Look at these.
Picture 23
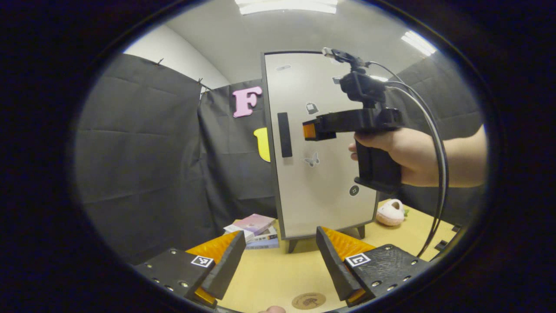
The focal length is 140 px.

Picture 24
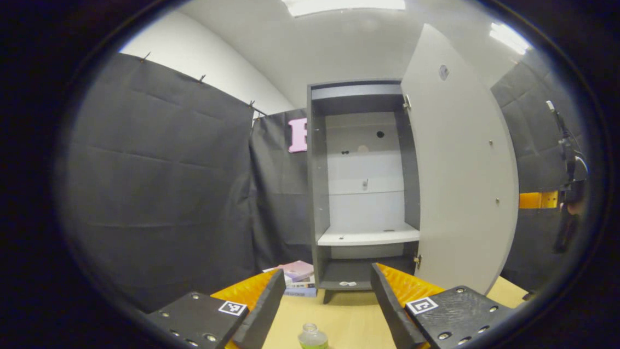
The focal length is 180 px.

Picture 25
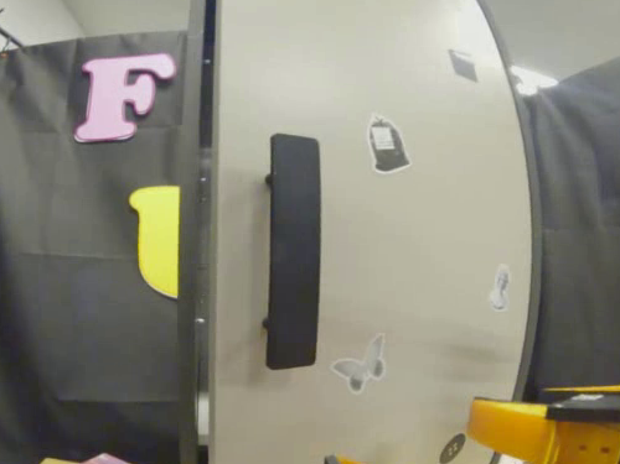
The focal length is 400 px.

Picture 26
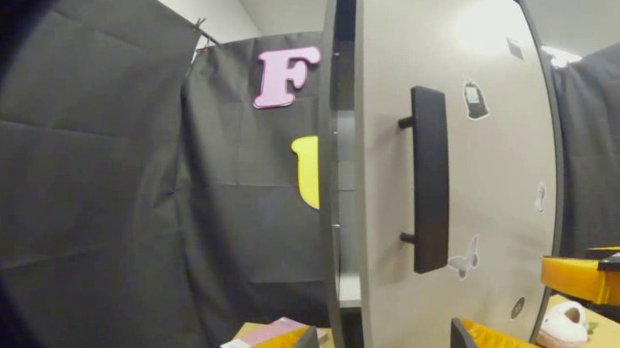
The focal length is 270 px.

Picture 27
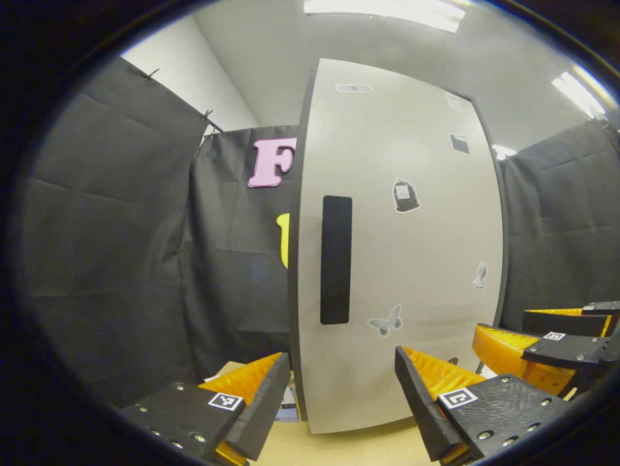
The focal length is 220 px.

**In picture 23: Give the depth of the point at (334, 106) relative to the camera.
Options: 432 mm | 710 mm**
432 mm

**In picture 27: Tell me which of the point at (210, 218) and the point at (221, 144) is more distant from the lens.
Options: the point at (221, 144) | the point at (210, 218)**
the point at (221, 144)

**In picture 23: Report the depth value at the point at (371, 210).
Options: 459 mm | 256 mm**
459 mm

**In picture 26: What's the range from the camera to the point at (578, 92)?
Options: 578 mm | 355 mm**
578 mm

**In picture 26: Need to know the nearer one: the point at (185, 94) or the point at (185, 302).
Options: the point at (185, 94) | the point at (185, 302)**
the point at (185, 302)

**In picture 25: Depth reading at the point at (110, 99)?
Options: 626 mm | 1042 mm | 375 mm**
626 mm

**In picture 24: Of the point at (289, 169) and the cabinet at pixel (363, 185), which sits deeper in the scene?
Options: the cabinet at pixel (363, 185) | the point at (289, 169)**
the point at (289, 169)

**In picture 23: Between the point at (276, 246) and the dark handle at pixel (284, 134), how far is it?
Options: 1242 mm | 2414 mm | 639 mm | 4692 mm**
639 mm

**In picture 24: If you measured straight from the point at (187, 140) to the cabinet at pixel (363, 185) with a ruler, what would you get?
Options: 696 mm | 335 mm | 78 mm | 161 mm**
696 mm

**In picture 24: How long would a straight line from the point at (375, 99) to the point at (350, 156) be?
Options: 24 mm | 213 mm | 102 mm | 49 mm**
213 mm

